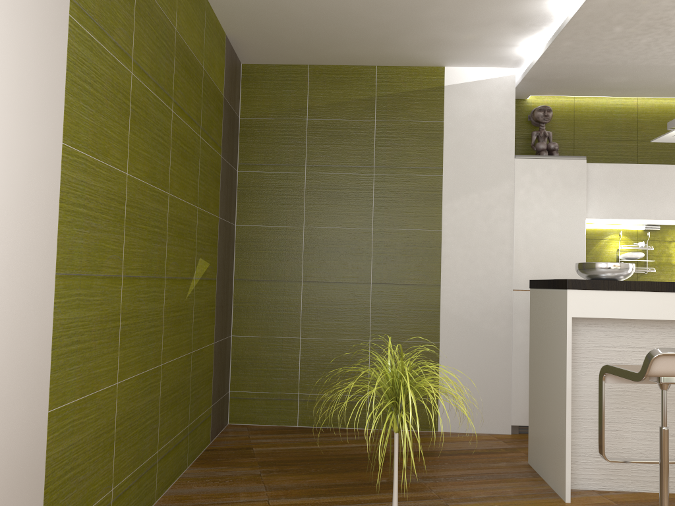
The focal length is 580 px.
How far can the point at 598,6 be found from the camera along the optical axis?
3.27 m

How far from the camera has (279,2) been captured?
351 cm

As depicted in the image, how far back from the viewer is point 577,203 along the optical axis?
4.38 metres

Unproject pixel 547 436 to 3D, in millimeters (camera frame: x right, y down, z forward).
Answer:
(1174, 1026, 3268)

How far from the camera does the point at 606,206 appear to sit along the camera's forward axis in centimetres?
450

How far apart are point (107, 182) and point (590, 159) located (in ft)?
13.2

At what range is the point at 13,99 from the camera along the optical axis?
1581 millimetres

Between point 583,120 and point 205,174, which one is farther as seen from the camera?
point 583,120

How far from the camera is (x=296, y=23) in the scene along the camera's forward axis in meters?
3.78

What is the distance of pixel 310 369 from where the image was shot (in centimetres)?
438

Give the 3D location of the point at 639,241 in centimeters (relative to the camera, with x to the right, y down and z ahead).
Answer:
(249, -9, 481)

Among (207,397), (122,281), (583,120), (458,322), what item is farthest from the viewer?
(583,120)

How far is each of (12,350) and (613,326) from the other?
289 cm

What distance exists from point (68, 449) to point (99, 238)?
2.39ft

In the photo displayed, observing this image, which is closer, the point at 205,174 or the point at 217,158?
the point at 205,174

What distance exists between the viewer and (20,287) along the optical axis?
1.64m

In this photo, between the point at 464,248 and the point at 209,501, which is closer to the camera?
the point at 209,501

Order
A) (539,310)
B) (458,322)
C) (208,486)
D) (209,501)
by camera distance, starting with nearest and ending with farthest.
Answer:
(209,501), (208,486), (539,310), (458,322)

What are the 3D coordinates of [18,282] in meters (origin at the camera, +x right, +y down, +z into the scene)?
(-0.89, 0.08, 1.63)

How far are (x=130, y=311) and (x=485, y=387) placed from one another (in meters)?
2.82

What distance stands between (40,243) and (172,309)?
129 centimetres

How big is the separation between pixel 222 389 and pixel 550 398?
2202 millimetres

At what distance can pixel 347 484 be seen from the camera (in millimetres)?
3141
